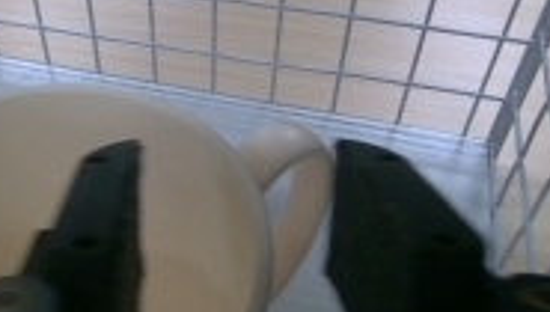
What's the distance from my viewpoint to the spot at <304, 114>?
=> 26.6 cm
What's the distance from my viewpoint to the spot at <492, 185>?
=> 24.3 cm
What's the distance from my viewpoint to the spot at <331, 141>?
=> 25.5 cm
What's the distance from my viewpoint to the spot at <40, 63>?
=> 28.0 cm
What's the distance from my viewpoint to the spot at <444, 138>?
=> 26.1 cm
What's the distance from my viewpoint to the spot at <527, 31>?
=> 34.7 cm
